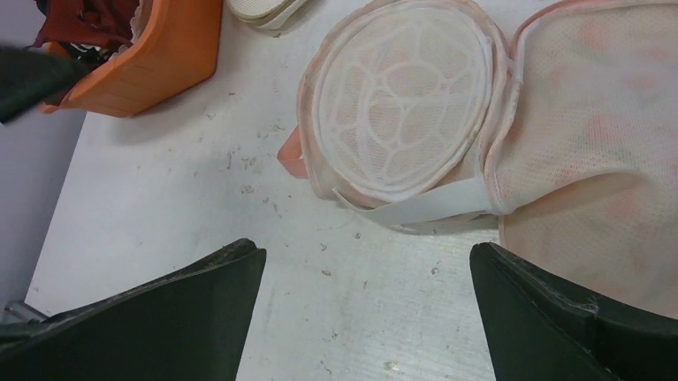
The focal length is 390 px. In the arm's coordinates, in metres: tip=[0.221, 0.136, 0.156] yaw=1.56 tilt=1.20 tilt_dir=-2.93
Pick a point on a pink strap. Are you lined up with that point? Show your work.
Pink strap: at (290, 153)
Spot straight below the gripper: (475, 273)
Gap right in the picture ≈ -0.161 m
Gap up in the picture ≈ 0.118 m
Picture right, in the arm's axes = (cos(yaw), sin(yaw)) = (cos(1.56), sin(1.56)) = (0.011, 1.000)
Picture up, in the arm's axes = (-sin(yaw), cos(yaw)) = (-1.000, 0.011)
Move = gap right × picture right + gap up × picture up = -0.161 × (0.011, 1.000) + 0.118 × (-1.000, 0.011) = (-0.120, -0.160) m
Target = tip + move = (0.221, 0.136) + (-0.120, -0.160) = (0.101, -0.024) m
Distance to move = √((-0.120)² + (-0.160)²) = 0.200 m
Lined up (within 0.02 m)? 0.200 ≥ 0.02, so no
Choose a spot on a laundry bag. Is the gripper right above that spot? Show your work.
Laundry bag: at (568, 129)
Spot straight below the gripper: (475, 273)
Gap right in the picture ≈ 0.075 m
Gap up in the picture ≈ 0.072 m
Picture right, in the arm's axes = (cos(yaw), sin(yaw)) = (cos(1.56), sin(1.56)) = (0.011, 1.000)
Picture up, in the arm's axes = (-sin(yaw), cos(yaw)) = (-1.000, 0.011)
Move = gap right × picture right + gap up × picture up = 0.075 × (0.011, 1.000) + 0.072 × (-1.000, 0.011) = (-0.071, 0.076) m
Target = tip + move = (0.221, 0.136) + (-0.071, 0.076) = (0.150, 0.212) m
Distance to move = √((-0.071)² + 0.076²) = 0.104 m
Lined up (within 0.02 m)? 0.104 ≥ 0.02, so no
